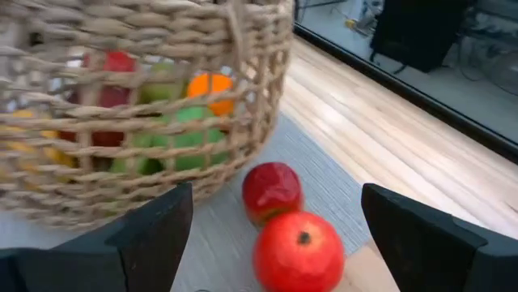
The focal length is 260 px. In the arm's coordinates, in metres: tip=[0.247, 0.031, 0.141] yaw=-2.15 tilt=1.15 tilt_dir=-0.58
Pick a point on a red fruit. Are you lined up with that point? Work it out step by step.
Red fruit: pixel (299, 251)
Going straight down, the gripper lands at: (270, 285)
Offset right in the picture ≈ 0.021 m
Offset up in the picture ≈ 0.019 m
Picture right, in the arm's axes = (cos(yaw), sin(yaw)) = (cos(-2.15), sin(-2.15)) = (-0.547, -0.837)
Picture up, in the arm's axes = (-sin(yaw), cos(yaw)) = (0.837, -0.547)
Move = offset right × picture right + offset up × picture up = 0.021 × (-0.547, -0.837) + 0.019 × (0.837, -0.547) = (0.004, -0.028) m
Goal = tip + move = (0.247, 0.031) + (0.004, -0.028) = (0.251, 0.003) m
Length of the move = √(0.004² + (-0.028)²) = 0.028 m
Lined up (within 0.02 m)? 0.028 ≥ 0.02, so no
